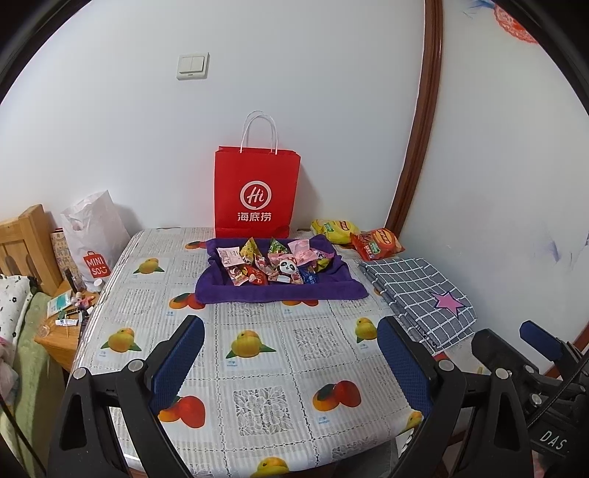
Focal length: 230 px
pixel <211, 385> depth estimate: 0.288 metres.
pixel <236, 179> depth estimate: 0.552 metres.
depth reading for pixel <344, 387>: 0.318 metres.
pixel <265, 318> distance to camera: 0.437 metres.
